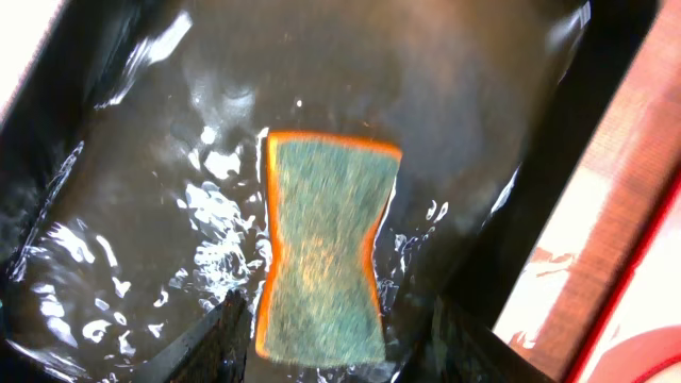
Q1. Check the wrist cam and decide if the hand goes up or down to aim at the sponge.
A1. up

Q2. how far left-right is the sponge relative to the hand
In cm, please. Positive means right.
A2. -0.3

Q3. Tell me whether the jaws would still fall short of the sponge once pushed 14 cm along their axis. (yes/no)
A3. no

